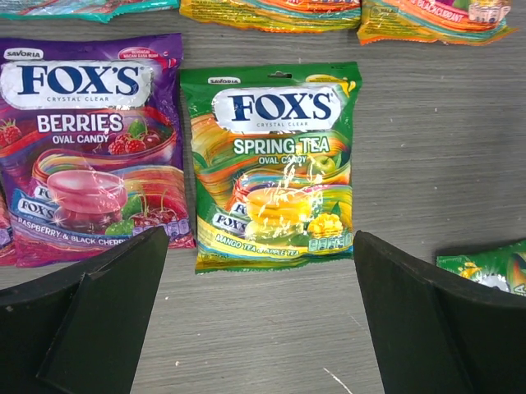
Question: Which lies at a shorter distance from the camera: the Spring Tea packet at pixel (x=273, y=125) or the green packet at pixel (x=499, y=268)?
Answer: The Spring Tea packet, by the look of it.

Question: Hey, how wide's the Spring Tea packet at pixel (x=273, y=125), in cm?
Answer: I'd put it at 12.2 cm.

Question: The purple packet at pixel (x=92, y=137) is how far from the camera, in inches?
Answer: 8.2 in from the camera.

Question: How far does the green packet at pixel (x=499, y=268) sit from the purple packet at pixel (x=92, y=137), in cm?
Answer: roughly 36.3 cm

